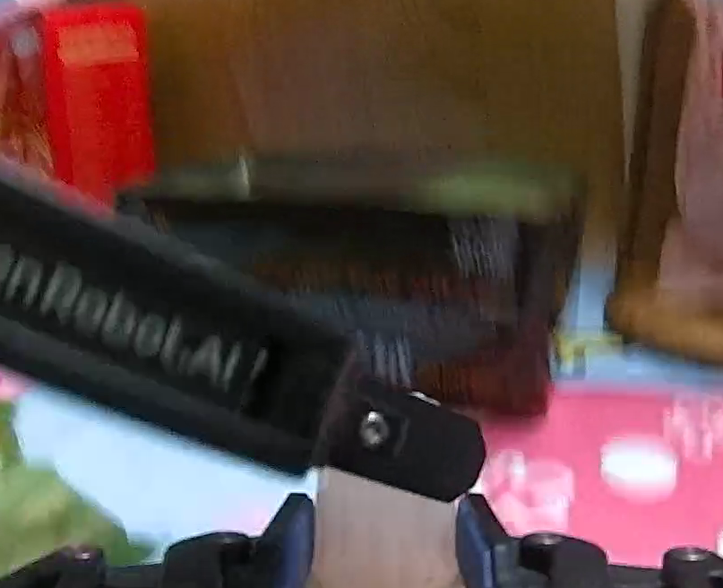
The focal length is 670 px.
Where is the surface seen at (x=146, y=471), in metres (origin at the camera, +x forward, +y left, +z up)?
(0.241, 0.083, -0.066)

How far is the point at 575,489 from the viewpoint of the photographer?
0.215m

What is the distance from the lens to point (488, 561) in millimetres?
97

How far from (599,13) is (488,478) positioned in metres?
0.309

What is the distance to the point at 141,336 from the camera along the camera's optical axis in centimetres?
6.7

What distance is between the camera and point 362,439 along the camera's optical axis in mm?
95

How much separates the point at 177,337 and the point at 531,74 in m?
0.406

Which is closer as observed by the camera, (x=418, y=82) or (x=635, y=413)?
(x=635, y=413)

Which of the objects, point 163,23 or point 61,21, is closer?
point 61,21

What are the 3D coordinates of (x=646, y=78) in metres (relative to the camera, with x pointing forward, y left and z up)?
(0.395, -0.184, 0.145)

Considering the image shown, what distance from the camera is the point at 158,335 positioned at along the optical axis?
6.8 centimetres

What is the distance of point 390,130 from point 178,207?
0.240 metres

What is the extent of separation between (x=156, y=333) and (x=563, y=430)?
21.5cm

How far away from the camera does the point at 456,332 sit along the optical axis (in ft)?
0.801

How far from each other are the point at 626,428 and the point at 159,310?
226 millimetres

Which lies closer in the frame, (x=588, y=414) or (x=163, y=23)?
(x=588, y=414)

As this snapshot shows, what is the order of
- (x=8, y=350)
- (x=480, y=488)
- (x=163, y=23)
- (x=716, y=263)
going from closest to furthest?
(x=8, y=350) < (x=480, y=488) < (x=716, y=263) < (x=163, y=23)

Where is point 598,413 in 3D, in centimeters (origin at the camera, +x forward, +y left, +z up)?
(26.1, -9.8, -4.8)

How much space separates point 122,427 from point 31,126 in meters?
0.300

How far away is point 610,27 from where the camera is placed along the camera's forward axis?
0.384 metres

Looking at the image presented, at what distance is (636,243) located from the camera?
40.0cm

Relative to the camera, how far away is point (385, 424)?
9.7cm

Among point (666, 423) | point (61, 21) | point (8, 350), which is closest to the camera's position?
point (8, 350)
